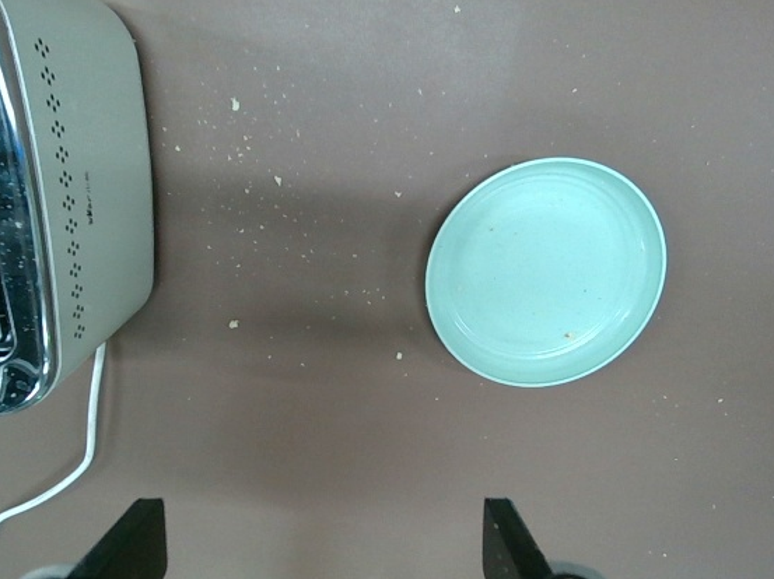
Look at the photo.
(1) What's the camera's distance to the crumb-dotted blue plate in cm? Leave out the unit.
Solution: 46.5
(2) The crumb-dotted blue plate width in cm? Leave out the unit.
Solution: 20.1
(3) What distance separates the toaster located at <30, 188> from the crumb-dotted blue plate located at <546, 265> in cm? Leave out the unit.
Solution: 38.0
